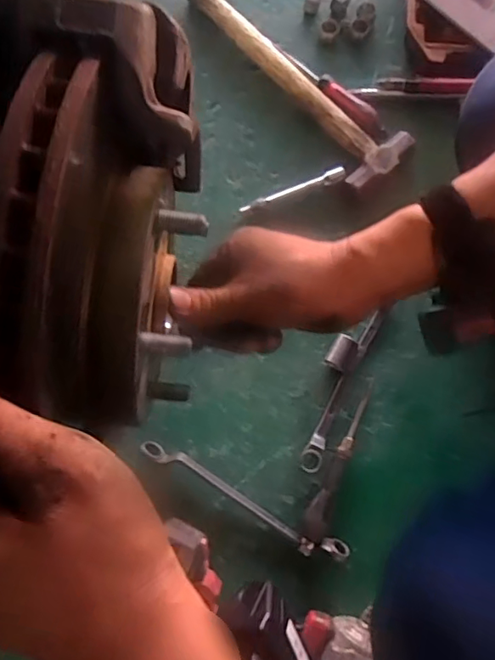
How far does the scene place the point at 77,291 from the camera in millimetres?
246

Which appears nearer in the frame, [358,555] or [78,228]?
[78,228]

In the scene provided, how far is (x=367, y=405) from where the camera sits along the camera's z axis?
652 millimetres

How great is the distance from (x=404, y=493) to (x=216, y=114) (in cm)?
54.5

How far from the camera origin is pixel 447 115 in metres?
0.711

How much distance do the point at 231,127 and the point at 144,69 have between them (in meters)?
0.516

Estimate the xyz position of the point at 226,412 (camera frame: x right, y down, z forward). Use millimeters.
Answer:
(-25, 99, 651)

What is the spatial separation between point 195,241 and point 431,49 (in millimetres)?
394

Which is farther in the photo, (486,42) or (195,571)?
(486,42)

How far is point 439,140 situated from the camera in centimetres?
71.5

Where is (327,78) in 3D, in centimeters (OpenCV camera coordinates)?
(10.6, -33.4, 70.1)

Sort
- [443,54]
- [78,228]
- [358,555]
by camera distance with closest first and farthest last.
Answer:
[78,228]
[358,555]
[443,54]

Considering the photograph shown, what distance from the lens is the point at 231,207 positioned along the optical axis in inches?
27.31

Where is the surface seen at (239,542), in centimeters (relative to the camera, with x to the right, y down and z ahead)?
(-0.9, 24.2, 61.9)

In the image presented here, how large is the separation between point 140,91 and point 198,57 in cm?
59.7

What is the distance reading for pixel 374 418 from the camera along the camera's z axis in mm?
650

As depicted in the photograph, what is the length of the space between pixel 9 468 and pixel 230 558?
501 mm

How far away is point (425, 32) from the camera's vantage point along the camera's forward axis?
677 mm

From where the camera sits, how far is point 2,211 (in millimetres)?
191

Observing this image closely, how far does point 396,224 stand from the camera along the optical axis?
0.312 meters

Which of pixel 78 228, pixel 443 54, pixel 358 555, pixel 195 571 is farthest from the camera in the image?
pixel 443 54

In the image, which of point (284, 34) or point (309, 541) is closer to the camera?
point (309, 541)

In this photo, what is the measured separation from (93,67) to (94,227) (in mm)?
67
